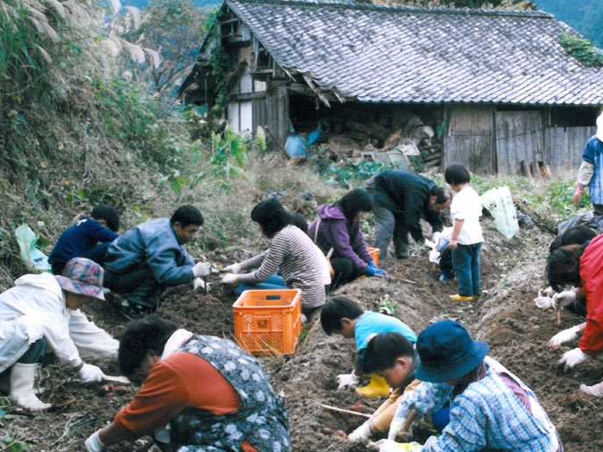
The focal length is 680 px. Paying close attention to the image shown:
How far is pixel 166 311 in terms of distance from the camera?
6.18 m

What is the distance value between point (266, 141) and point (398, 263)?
31.9ft

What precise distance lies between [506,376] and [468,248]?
4170 mm

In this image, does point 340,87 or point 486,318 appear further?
point 340,87

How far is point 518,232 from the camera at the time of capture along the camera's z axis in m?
10.9

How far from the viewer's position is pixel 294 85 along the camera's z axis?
16.6 metres

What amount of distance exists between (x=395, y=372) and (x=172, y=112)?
29.4ft

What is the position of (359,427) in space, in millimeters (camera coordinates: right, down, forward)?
(326, 1141, 3808)

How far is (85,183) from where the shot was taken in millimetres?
8061

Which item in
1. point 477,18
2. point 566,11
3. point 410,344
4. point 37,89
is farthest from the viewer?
point 566,11

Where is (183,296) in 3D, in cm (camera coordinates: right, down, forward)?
(-114, 68, 653)

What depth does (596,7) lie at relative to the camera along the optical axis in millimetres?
52128

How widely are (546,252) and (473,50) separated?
518 inches

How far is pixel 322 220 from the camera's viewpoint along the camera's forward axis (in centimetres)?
699

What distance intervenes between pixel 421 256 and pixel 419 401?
6051mm

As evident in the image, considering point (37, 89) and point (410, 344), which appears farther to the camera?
point (37, 89)

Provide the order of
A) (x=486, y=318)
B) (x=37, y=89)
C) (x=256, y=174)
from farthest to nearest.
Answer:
(x=256, y=174), (x=37, y=89), (x=486, y=318)

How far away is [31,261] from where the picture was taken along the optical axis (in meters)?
5.81

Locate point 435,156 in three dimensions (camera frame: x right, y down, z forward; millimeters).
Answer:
(3524, -1836, 17850)

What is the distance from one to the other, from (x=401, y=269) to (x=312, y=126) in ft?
33.0

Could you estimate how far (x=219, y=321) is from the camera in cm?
610

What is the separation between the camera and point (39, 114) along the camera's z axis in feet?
25.2

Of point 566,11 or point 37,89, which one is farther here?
point 566,11
